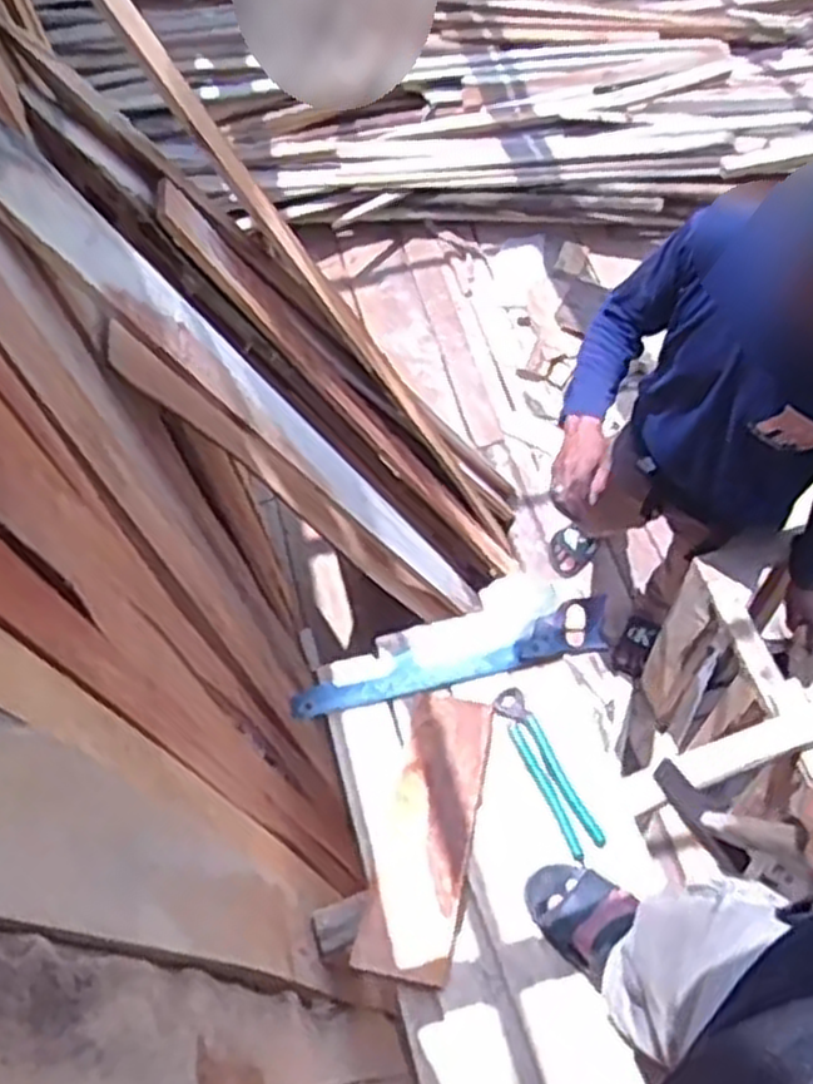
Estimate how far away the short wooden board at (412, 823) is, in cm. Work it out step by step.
Edges: (451, 694), (394, 981)
Actual span ≈ 40.9 cm
Span in pixels = sqrt((451 - 394)^2 + (981 - 694)^2) = 293 px
Focal length ≈ 950 px
Distance from the camera = focal length * actual span / span in pixels = 950 * 40.9 / 293 = 132.6 cm
